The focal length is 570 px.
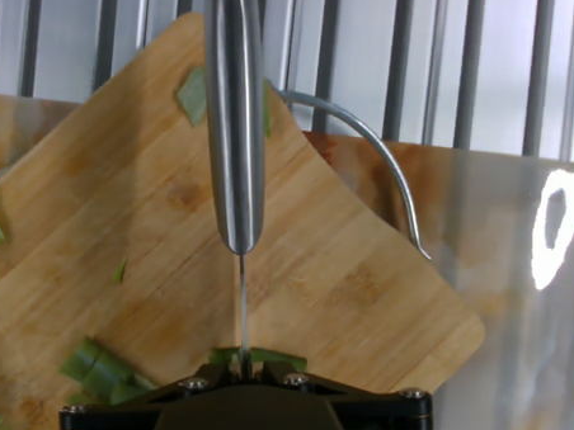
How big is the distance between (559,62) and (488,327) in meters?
0.156

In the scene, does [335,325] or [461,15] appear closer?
[335,325]

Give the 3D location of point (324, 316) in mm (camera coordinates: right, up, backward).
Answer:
(20, -54, -307)

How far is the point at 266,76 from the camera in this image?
1.048ft

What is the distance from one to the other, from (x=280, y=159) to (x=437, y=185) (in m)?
0.092

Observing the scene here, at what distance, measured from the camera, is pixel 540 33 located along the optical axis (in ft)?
1.105

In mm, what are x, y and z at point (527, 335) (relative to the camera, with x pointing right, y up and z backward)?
(135, -68, -334)

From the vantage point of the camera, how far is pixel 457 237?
32.9 centimetres

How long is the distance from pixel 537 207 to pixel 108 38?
25.7 cm

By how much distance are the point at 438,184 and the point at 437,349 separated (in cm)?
9.1

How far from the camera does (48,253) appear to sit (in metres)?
0.291

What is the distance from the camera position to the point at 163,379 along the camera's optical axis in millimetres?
295

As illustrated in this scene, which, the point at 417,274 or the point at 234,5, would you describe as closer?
the point at 234,5

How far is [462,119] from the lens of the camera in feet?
1.088

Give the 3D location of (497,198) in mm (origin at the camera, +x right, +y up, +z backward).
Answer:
(118, 9, -332)

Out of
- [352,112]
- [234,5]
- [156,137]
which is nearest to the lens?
[234,5]

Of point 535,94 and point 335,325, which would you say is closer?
point 335,325

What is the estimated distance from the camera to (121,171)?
0.965 feet

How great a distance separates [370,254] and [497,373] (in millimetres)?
103

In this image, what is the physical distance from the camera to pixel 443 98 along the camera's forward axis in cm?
33.1

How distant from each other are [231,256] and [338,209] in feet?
0.204

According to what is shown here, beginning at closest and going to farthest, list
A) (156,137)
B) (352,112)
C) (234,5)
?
(234,5) → (156,137) → (352,112)

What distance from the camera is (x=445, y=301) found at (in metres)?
0.314
